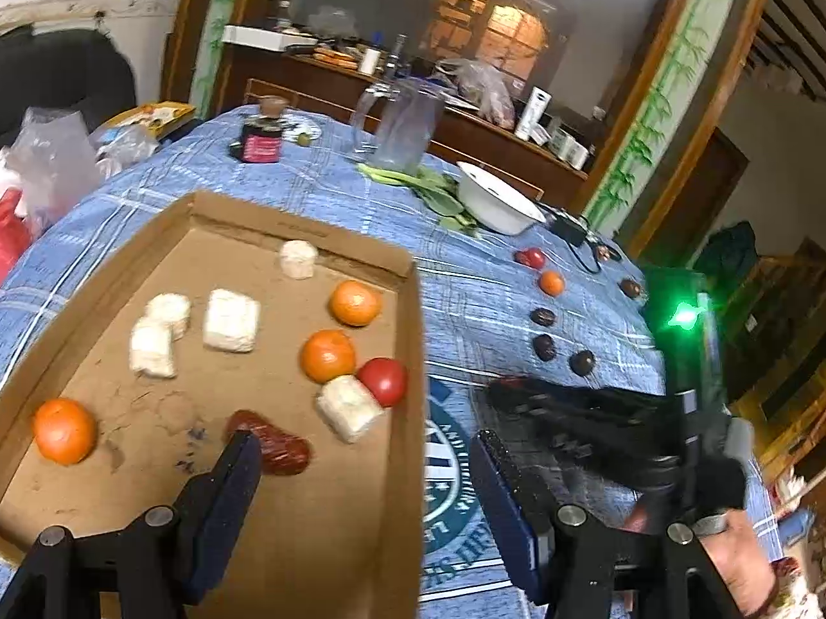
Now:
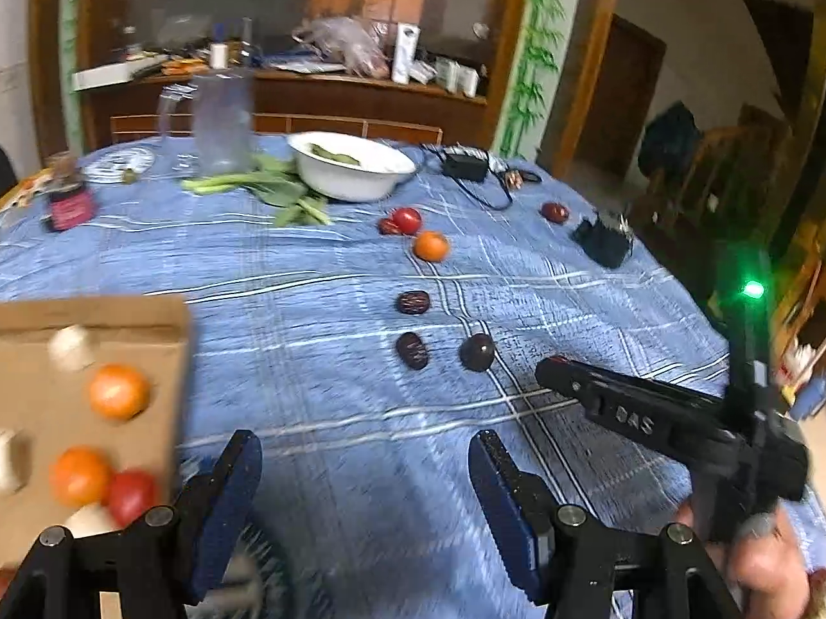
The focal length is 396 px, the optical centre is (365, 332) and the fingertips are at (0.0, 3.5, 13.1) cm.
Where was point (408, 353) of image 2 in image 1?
[543, 348]
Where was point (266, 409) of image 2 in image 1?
[457, 353]
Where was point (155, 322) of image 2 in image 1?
[381, 266]
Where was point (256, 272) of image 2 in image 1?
[434, 257]
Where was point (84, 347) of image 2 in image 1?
[312, 262]
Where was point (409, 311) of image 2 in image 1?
[539, 322]
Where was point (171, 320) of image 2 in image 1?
[397, 269]
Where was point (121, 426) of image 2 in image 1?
[348, 331]
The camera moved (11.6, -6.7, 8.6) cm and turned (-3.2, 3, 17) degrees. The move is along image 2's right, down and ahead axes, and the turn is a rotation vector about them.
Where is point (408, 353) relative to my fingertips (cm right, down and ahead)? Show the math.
In image 1: (543, 348)
Lens distortion: too large to triangulate
Estimated depth ≈ 26.8 cm
Right of the camera = (x - centre x) · depth / focal length = (408 - 365) · 26.8 / 396 = 2.9 cm
Down from the camera = (y - centre y) · depth / focal length = (353 - 332) · 26.8 / 396 = 1.4 cm
Offset = (right, down, depth) - fingertips = (2.9, 1.4, 26.8) - (0.0, 3.5, 13.1) = (2.9, -2.1, 13.7) cm
Between the fingers? no
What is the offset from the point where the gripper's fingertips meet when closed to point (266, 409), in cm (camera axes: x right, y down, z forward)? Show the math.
In image 1: (457, 353)
Lens distortion: small
Without the rotation = (457, 353) rotated by (3.2, -3, -17) degrees = (435, 307)
Shift in x = 435 - 266 = 169 px
Pixels from centre = 435 - 365 = 70 px
Depth = (focal length · move right - pixels from centre · move ahead) / shift = (396 · 11.6 - 70 · 8.6) / 169 = (4593.6 - 602) / 169 = 3991.6 / 169 = 23.6 cm
Right of the camera ≈ -6.1 cm
Down from the camera ≈ 4.8 cm
Offset = (right, down, depth) - fingertips = (-6.1, 4.8, 23.6) - (0.0, 3.5, 13.1) = (-6.1, 1.3, 10.5) cm
Between the fingers? no
